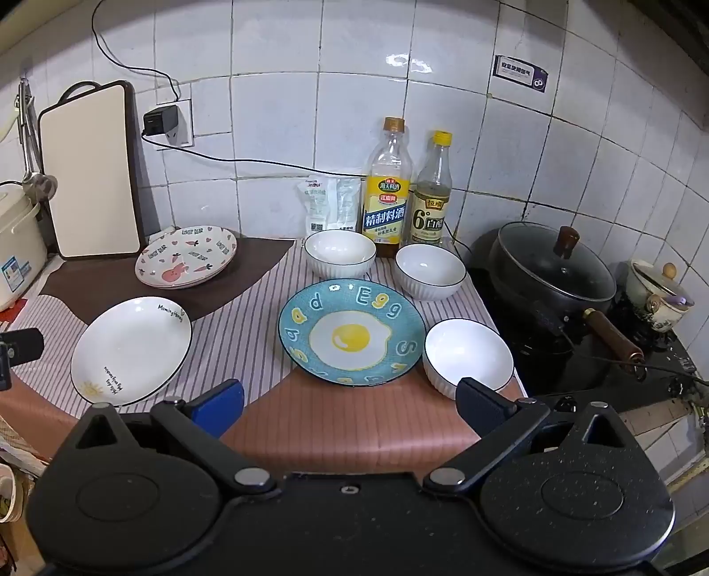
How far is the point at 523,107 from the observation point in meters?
0.487

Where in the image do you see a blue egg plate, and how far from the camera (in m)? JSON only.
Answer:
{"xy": [352, 332], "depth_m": 0.468}

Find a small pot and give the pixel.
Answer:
[655,292]

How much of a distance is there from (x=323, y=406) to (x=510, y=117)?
0.601 m

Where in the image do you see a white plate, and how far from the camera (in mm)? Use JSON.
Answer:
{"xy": [131, 349], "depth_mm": 410}

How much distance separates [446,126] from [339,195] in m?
0.242

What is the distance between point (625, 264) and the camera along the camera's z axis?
731 millimetres

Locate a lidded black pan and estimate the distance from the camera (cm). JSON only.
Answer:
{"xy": [553, 270], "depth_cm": 46.4}

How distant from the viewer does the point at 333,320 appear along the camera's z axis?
1.592 feet

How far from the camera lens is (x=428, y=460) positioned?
0.352m

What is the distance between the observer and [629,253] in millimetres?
708

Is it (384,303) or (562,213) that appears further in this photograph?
(562,213)

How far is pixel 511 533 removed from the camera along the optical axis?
1.51 inches

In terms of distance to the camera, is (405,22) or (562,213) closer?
(405,22)

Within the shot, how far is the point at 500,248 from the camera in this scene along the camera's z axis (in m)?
0.517

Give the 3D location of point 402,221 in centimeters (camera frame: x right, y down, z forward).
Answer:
(9.4, -14.9, 58.4)

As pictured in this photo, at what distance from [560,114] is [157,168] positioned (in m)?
0.820

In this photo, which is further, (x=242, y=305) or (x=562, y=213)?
(x=562, y=213)

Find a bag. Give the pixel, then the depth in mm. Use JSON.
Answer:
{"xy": [330, 208], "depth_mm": 591}

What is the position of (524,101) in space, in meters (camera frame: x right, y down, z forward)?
(0.334, -0.388, 0.478)

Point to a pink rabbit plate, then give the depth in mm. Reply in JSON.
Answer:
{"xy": [186, 256], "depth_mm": 571}

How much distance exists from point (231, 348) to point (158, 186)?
401mm

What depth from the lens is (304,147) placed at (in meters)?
0.546
